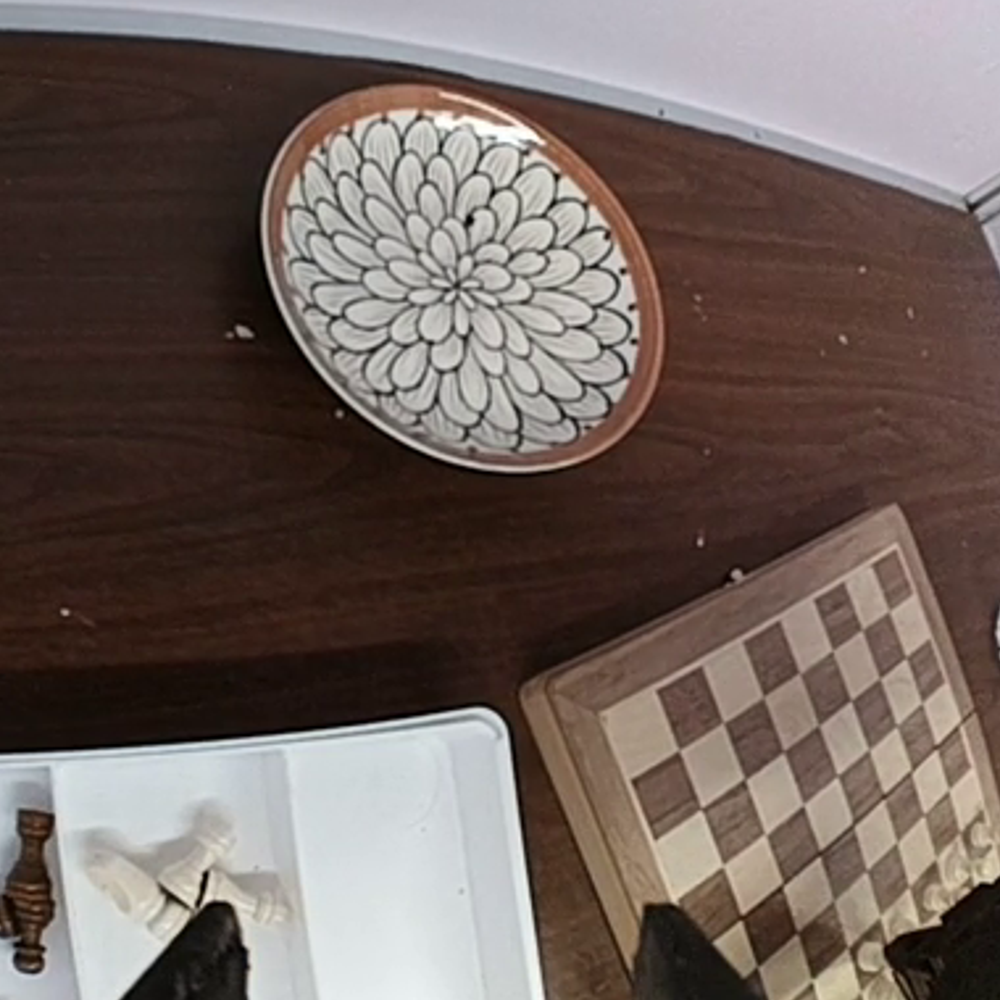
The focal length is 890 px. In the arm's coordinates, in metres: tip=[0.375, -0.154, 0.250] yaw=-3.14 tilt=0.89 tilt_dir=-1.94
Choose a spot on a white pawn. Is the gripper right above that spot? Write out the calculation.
White pawn: pixel (214, 838)
Spot straight below the gripper: (174, 856)
Error right in the picture: about 0.014 m
Error up in the picture: about 0.008 m
Picture right, in the arm's axes = (cos(yaw), sin(yaw)) = (cos(-3.14), sin(-3.14)) = (-1.000, -0.002)
Picture up, in the arm's axes = (-sin(yaw), cos(yaw)) = (0.002, -1.000)
Move = error right * picture right + error up * picture up = 0.014 * (-1.000, -0.002) + 0.008 * (0.002, -1.000) = (-0.014, -0.008) m
New position = tip + move = (0.375, -0.154) + (-0.014, -0.008) = (0.361, -0.162) m
Distance to move = sqrt((-0.014)^2 + (-0.008)^2) = 0.016 m
Lined up (within 0.02 m)? 0.016 < 0.02, so yes
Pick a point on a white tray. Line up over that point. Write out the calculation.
White tray: pixel (396, 988)
Spot straight below the gripper: (174, 856)
Error right in the picture: about 0.088 m
Error up in the picture: about -0.051 m
Picture right, in the arm's axes = (cos(yaw), sin(yaw)) = (cos(-3.14), sin(-3.14)) = (-1.000, -0.002)
Picture up, in the arm's axes = (-sin(yaw), cos(yaw)) = (0.002, -1.000)
Move = error right * picture right + error up * picture up = 0.088 * (-1.000, -0.002) + (-0.051) * (0.002, -1.000) = (-0.088, 0.051) m
New position = tip + move = (0.375, -0.154) + (-0.088, 0.051) = (0.287, -0.103) m
Distance to move = sqrt((-0.088)^2 + 0.051^2) = 0.102 m
Lined up to begin with (within 0.02 m)? 0.102 >= 0.02, so no
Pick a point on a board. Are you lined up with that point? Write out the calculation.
Board: pixel (769, 759)
Spot straight below the gripper: (174, 856)
Error right in the picture: about 0.270 m
Error up in the picture: about 0.042 m
Picture right, in the arm's axes = (cos(yaw), sin(yaw)) = (cos(-3.14), sin(-3.14)) = (-1.000, -0.002)
Picture up, in the arm's axes = (-sin(yaw), cos(yaw)) = (0.002, -1.000)
Move = error right * picture right + error up * picture up = 0.270 * (-1.000, -0.002) + 0.042 * (0.002, -1.000) = (-0.270, -0.043) m
New position = tip + move = (0.375, -0.154) + (-0.270, -0.043) = (0.105, -0.197) m
Distance to move = sqrt((-0.270)^2 + (-0.043)^2) = 0.273 m
Lined up (within 0.02 m)? 0.273 >= 0.02, so no
